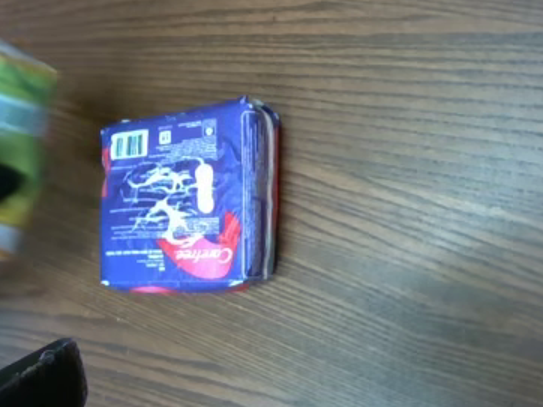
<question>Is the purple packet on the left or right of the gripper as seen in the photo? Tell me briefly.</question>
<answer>Confirmed: left.</answer>
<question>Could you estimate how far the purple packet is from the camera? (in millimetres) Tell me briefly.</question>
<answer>Somewhere near 319 mm.</answer>
